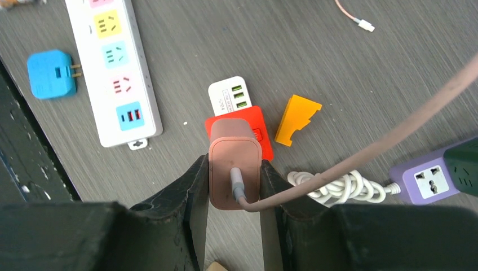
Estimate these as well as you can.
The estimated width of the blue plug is 0.06 m.
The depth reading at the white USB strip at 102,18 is 0.32 m.
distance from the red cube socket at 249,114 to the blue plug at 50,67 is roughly 0.30 m
